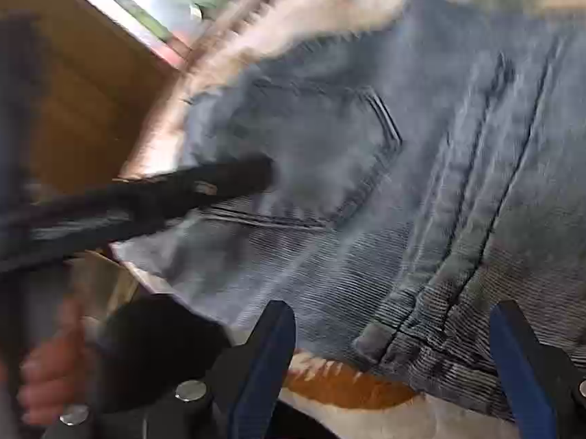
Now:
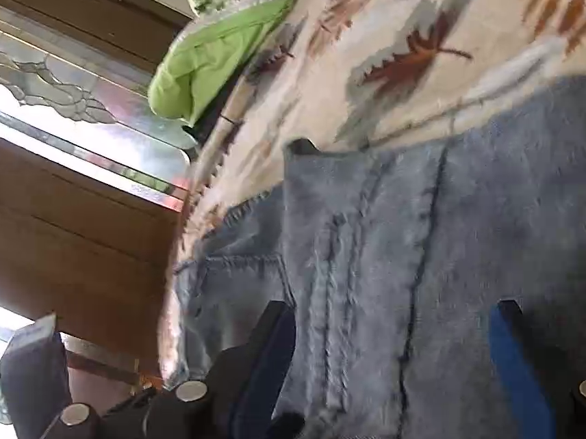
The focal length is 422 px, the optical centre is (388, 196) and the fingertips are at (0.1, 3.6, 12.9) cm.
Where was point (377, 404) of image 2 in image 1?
[570, 253]
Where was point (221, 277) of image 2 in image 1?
[280, 102]
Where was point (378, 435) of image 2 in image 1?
[571, 293]
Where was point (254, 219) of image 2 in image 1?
[342, 51]
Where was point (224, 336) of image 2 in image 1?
[277, 163]
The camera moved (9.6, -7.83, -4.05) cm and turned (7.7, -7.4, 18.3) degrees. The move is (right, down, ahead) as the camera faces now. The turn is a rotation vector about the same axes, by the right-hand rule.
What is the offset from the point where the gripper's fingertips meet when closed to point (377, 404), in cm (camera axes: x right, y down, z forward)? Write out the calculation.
In image 1: (570, 253)
Lens distortion: large, but it has little effect on this depth
Corrected for the turn = (570, 253) rotated by (-7.7, 7.4, -18.3) degrees = (662, 242)
Parallax in x = 662 - 377 = 285 px
Pixels from centre = 662 - 388 = 274 px
Depth = (focal length × move right - pixels from centre × move ahead) / parallax = (422 × 9.6 - 274 × (-4.05)) / 285 = (4051.2 - (-1109.7)) / 285 = 5160.9 / 285 = 18.1 cm
Right of the camera ≈ -0.5 cm
Down from the camera ≈ 9.8 cm
From the fingertips = (right, down, depth) - fingertips = (-0.5, 9.8, 18.1) - (0.1, 3.6, 12.9) = (-0.6, 6.2, 5.2) cm
Is that point where the fingertips would close? no
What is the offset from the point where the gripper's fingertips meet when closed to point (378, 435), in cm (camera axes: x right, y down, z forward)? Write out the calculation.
In image 1: (571, 293)
Lens distortion: large, but it has little effect on this depth
Corrected for the turn = (571, 293) rotated by (-7.7, 7.4, -18.3) degrees = (680, 284)
Parallax in x = 680 - 378 = 302 px
Pixels from centre = 680 - 388 = 292 px
Depth = (focal length × move right - pixels from centre × move ahead) / parallax = (422 × 9.6 - 292 × (-4.05)) / 302 = (4051.2 - (-1182.6)) / 302 = 5233.8 / 302 = 17.3 cm
Right of the camera ≈ -0.4 cm
Down from the camera ≈ 11.1 cm
From the fingertips = (right, down, depth) - fingertips = (-0.4, 11.1, 17.3) - (0.1, 3.6, 12.9) = (-0.5, 7.5, 4.4) cm
Is that point where the fingertips would close? no
